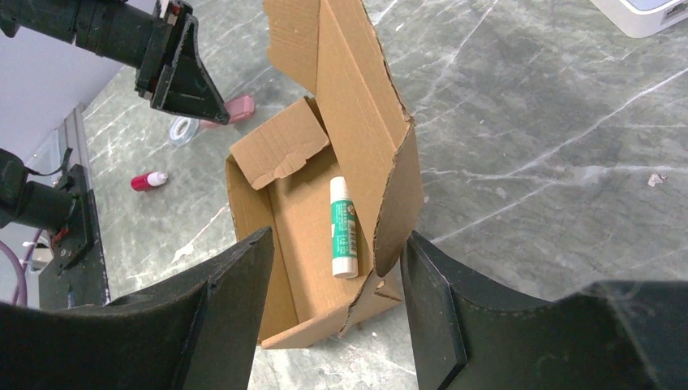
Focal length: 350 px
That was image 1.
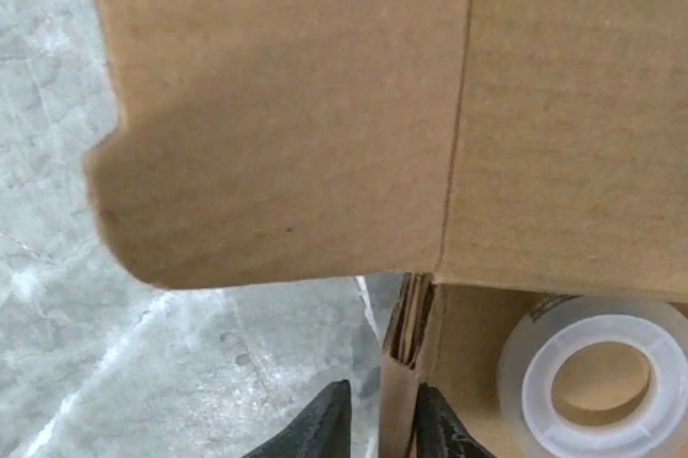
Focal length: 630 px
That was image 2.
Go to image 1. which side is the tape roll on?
left
